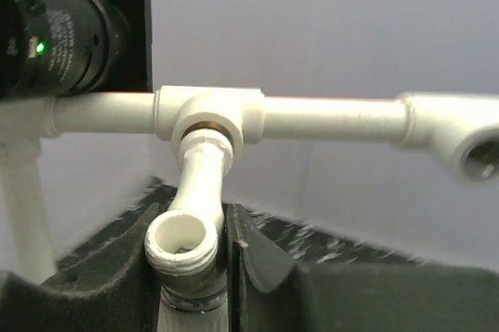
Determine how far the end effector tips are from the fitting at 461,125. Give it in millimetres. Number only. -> 153
